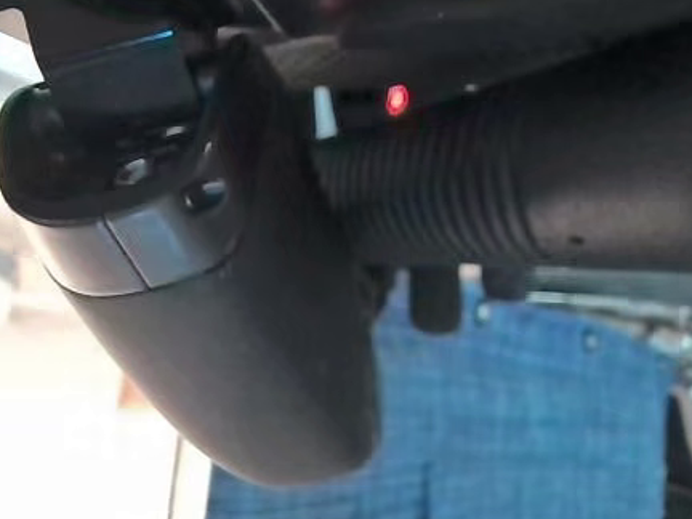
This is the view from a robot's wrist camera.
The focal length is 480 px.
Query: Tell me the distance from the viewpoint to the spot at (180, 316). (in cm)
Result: 5.9 cm
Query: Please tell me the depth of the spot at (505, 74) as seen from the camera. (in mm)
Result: 64 mm
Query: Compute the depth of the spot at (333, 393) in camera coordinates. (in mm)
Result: 73 mm
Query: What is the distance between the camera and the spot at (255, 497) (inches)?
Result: 6.1 in
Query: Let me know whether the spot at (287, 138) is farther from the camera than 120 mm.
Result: no
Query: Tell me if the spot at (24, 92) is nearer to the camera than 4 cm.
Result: no
